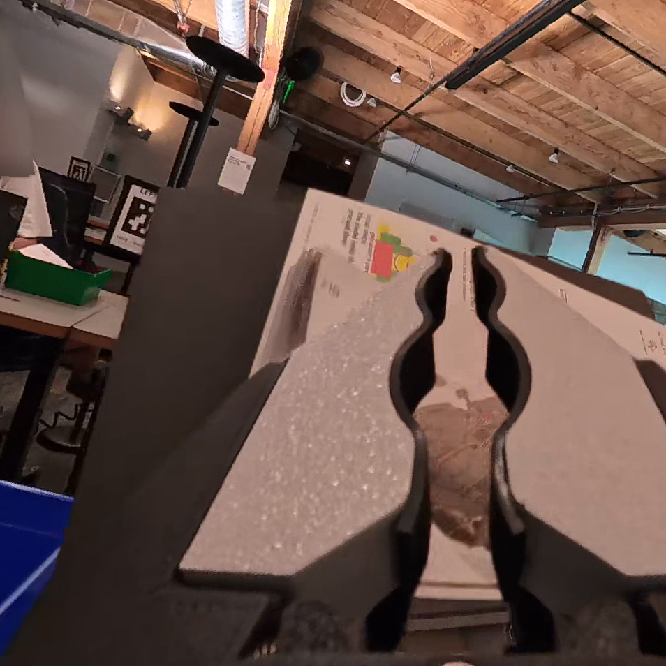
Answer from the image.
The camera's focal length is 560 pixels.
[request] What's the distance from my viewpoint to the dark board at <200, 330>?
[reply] 35.4 centimetres
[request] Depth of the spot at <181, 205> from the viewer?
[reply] 41.4 centimetres
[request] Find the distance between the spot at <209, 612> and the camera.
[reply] 6.6 centimetres
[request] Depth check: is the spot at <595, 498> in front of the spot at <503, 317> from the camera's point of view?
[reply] yes
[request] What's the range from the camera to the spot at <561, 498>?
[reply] 6.7 centimetres
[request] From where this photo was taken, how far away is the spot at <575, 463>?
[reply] 7.1 centimetres
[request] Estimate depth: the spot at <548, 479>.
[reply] 7.0 centimetres
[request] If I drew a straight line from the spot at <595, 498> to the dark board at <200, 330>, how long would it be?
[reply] 30.6 centimetres
